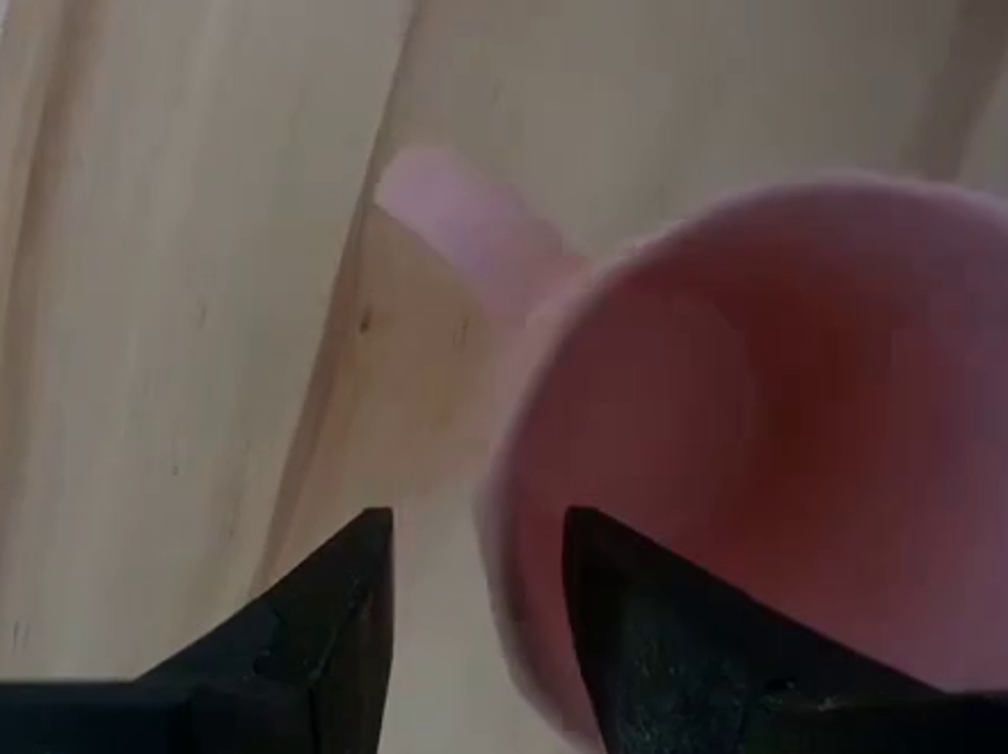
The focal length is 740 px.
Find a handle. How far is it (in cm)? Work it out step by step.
Position in the image: (465, 213)
Opposite edges: (401, 151), (542, 294)
Apparent size = √((542 − 401)² + (294 − 151)²) = 201 px
True size ≈ 5.0 cm
Depth = focal length × true size / apparent size = 740 × 5.0 / 201 = 18.4 cm
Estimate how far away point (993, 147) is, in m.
0.185
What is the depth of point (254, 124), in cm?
18.2
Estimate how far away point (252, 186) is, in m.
0.184
